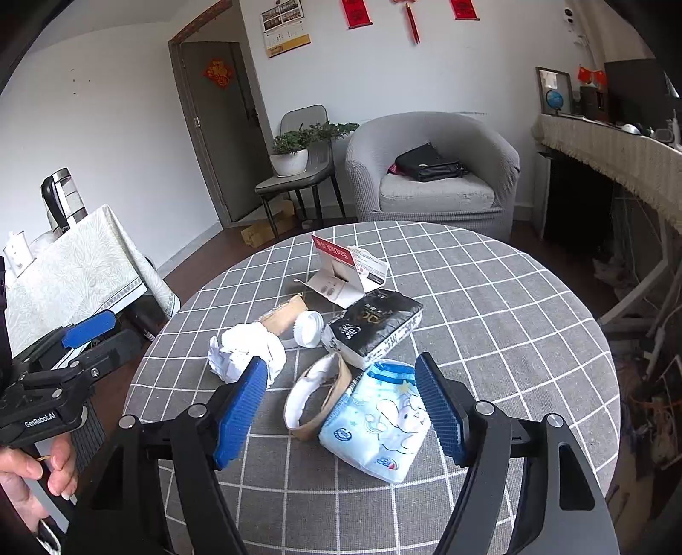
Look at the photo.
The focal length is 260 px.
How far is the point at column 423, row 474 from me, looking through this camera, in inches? Roughly 4.6 inches from the viewpoint.
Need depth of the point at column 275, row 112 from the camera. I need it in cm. Depth: 146.9 centimetres.
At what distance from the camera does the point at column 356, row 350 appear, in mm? Roughly 174 millimetres from the viewpoint.
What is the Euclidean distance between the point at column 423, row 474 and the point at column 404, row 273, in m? 0.203 metres or so.
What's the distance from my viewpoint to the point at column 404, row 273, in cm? Roughly 27.7 centimetres from the viewpoint.
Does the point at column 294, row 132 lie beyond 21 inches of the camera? yes
